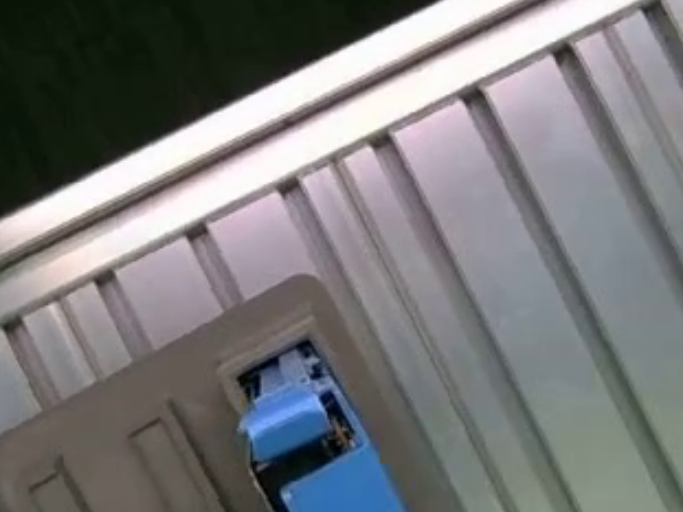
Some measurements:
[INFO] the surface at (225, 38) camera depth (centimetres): 114
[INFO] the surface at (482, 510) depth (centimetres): 34
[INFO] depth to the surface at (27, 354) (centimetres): 33
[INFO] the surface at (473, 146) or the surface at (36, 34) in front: surface at (473, 146)
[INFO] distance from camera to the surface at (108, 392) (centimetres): 32
